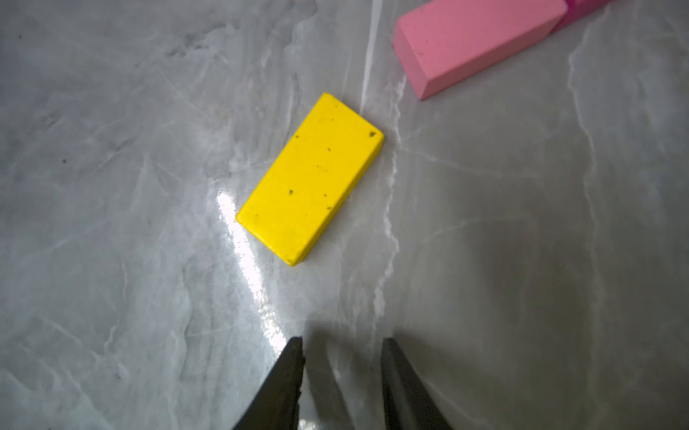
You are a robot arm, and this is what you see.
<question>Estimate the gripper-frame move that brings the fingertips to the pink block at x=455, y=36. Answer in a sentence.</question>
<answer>In the tool frame, the pink block at x=455, y=36 is offset from the fingertips by 4.4cm right, 10.4cm up and 5.2cm forward.</answer>
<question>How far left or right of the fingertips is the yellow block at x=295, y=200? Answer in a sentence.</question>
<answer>Seen from the wrist camera, the yellow block at x=295, y=200 is offset from the fingertips by 1.9cm left.</answer>
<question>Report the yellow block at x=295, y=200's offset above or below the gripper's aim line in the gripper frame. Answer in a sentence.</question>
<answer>In the eye-in-hand camera, the up/down gap between the gripper's aim and the yellow block at x=295, y=200 is 5.0cm up.</answer>
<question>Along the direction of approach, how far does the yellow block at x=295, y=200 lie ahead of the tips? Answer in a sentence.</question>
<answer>Looking down the gripper's axis, the fingertips are behind the yellow block at x=295, y=200 by 2.5cm.</answer>
